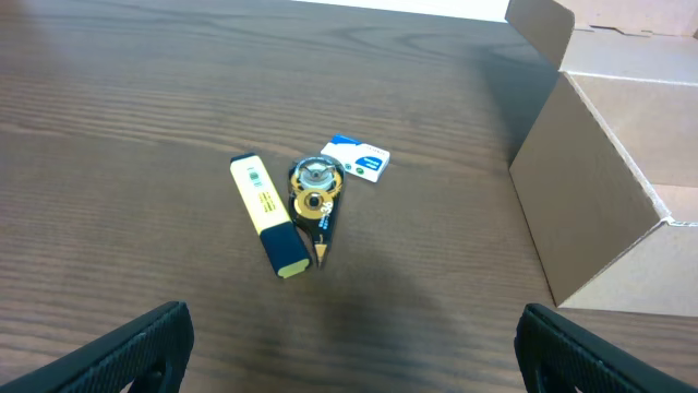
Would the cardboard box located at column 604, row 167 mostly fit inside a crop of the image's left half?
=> No
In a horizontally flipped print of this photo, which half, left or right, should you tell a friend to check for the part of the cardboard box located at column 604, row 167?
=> Left
